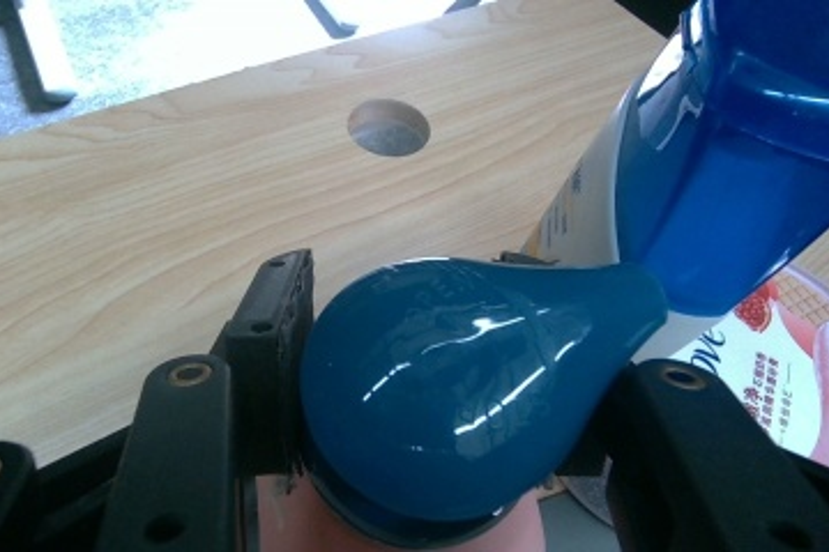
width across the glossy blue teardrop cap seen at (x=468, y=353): 4.6 centimeters
